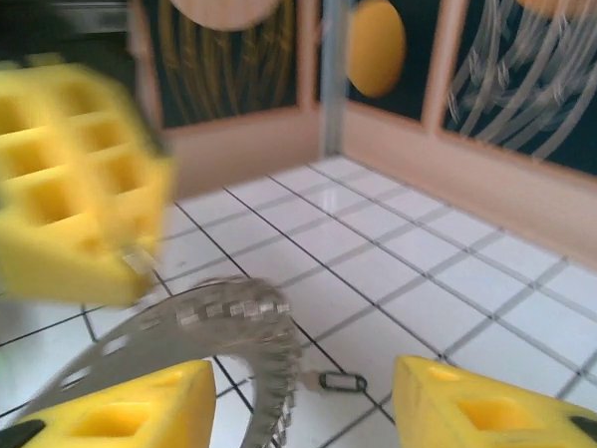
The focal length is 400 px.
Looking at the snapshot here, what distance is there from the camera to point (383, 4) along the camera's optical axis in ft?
2.471

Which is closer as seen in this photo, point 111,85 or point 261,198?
point 111,85

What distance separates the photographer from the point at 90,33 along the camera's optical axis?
13.5 cm

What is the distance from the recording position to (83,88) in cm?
10.6

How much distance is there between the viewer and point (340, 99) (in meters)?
0.911

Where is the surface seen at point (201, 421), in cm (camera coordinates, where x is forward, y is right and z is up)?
(8.2, -2.1, -4.2)

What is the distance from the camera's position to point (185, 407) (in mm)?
72

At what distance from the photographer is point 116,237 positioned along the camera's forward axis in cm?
9.6

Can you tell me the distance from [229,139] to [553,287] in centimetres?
61.9

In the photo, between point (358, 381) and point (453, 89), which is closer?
point (358, 381)

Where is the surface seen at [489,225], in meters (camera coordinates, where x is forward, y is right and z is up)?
(0.658, 0.319, -0.004)

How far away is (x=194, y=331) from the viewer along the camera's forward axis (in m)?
0.109

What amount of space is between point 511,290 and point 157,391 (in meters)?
0.546

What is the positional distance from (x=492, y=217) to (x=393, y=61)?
0.352 metres

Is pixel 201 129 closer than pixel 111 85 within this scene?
No

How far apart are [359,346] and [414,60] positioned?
1.812 feet

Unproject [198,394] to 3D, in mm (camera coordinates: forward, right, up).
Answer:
(81, -21, -36)

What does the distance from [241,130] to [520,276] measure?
574mm

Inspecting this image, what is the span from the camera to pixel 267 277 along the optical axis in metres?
0.536

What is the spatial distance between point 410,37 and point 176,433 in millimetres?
796

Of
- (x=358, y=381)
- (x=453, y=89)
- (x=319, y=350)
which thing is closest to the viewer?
(x=358, y=381)

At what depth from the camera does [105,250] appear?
3.71 inches

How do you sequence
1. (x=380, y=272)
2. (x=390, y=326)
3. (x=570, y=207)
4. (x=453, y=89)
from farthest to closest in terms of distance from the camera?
(x=453, y=89)
(x=570, y=207)
(x=380, y=272)
(x=390, y=326)
